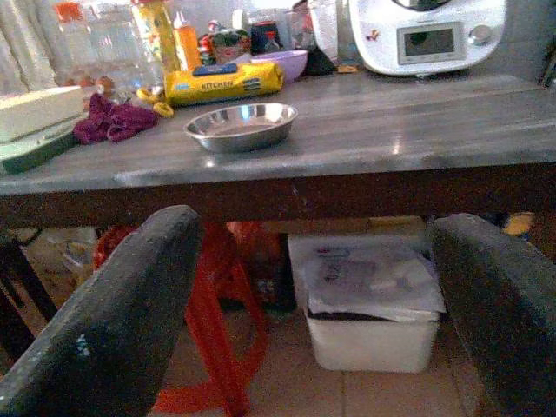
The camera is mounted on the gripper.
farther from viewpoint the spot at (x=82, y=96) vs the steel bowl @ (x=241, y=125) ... spot at (x=82, y=96)
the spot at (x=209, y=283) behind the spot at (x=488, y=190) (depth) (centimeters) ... 33.1
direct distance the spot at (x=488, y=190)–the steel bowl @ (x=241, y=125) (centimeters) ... 33.2
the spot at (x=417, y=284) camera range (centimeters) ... 81.5
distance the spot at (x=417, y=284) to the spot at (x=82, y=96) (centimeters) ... 82.8
